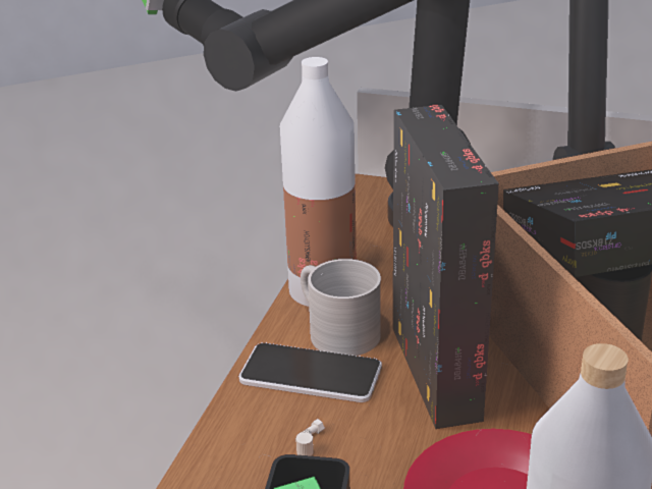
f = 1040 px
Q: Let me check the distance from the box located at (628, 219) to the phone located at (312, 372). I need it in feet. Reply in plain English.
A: Estimated: 1.3 feet.
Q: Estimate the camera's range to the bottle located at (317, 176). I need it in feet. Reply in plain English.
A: 4.0 feet, roughly.
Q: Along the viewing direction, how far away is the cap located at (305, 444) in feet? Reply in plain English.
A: The camera is 3.5 feet from the cap located at (305, 444).
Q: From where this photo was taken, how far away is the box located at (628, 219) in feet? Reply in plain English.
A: Looks like 3.6 feet.
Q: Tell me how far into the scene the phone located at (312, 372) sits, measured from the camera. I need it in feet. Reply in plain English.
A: Maybe 3.9 feet.
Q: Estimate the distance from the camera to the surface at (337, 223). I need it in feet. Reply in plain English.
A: It's roughly 4.1 feet from the lens.
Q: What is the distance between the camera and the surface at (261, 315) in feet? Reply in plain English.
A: Looks like 9.4 feet.
